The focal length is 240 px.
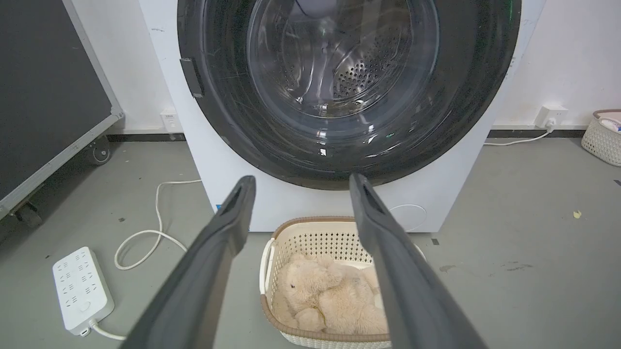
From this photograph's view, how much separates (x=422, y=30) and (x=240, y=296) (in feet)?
2.16

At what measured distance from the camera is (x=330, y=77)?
444mm

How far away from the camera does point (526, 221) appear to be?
70.1 centimetres

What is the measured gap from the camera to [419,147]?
1.402ft

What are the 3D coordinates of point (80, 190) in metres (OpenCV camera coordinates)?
(-0.894, 0.084, 0.898)

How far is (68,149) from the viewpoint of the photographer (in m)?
0.82

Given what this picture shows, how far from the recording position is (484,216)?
2.391ft

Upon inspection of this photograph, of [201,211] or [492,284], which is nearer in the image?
[492,284]

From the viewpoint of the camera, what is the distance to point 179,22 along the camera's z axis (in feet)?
1.04

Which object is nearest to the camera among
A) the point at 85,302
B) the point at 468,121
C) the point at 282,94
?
the point at 468,121

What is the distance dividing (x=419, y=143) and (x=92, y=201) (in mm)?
1088

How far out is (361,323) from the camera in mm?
427

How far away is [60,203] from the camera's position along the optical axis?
0.84 metres

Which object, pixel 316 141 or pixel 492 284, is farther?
pixel 492 284

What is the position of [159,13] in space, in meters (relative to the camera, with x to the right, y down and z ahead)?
(-0.224, -0.235, 0.345)

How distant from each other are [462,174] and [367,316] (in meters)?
0.36

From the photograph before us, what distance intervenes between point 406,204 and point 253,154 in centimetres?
38.6
